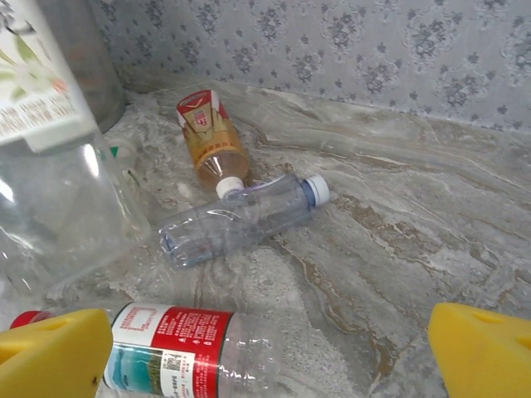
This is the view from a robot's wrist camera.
Which way is the plastic bottle at (209, 231) from the gripper, left or right? From what I can see, left.
Measured only along the gripper's pointing direction, how far away from the fingertips is the plastic bottle at (209, 231)? Roughly is fine. I'd say 21 centimeters.
